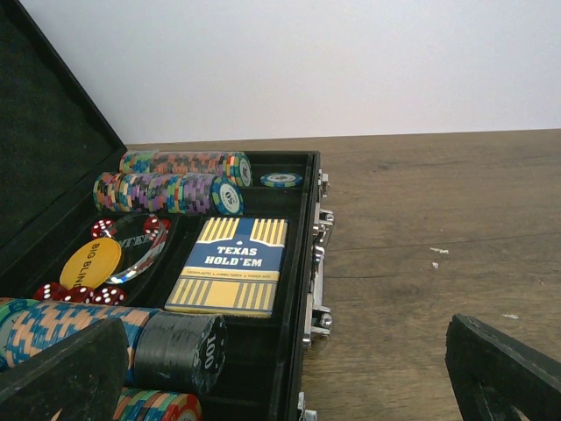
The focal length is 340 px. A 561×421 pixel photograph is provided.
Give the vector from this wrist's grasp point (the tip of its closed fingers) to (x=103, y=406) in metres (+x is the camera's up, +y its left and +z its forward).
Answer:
(-0.013, 0.045, -0.011)

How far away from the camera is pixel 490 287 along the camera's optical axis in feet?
0.832

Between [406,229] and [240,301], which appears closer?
[240,301]

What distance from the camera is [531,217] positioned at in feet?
1.057

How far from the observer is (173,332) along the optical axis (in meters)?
0.168

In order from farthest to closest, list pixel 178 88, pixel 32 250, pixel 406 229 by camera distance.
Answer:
pixel 178 88
pixel 406 229
pixel 32 250

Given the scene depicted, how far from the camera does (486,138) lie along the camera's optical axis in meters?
0.468

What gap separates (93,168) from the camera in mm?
330

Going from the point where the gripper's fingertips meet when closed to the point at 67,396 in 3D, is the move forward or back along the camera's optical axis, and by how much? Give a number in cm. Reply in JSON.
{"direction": "back", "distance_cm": 2.4}

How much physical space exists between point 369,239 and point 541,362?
0.773 ft

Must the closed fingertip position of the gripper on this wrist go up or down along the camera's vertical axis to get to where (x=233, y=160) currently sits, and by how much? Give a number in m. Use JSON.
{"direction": "up", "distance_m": 0.084}

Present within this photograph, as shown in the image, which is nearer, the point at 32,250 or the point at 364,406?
the point at 364,406

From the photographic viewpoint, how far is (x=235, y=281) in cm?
21.8

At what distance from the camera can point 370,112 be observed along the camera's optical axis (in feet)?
1.511

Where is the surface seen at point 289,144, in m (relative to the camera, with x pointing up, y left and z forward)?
(0.092, -0.008, 0.460)

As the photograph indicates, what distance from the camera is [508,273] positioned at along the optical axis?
10.43 inches

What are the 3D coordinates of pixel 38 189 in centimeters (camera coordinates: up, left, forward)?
(2.0, 20.1, 27.7)

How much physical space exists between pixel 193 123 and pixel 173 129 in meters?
0.028

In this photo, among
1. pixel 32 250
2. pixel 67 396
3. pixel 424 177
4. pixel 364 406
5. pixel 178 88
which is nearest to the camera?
pixel 67 396

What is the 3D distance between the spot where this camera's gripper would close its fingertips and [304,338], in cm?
8.7

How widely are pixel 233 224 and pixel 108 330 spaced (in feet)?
0.595

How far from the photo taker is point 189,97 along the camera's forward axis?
43.4cm

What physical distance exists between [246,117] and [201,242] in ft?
0.827

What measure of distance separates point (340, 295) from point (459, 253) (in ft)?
0.370

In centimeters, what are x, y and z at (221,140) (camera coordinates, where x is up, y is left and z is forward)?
(10.0, 8.6, 47.1)

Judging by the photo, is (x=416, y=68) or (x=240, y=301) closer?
(x=240, y=301)

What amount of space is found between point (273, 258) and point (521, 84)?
43.4 cm
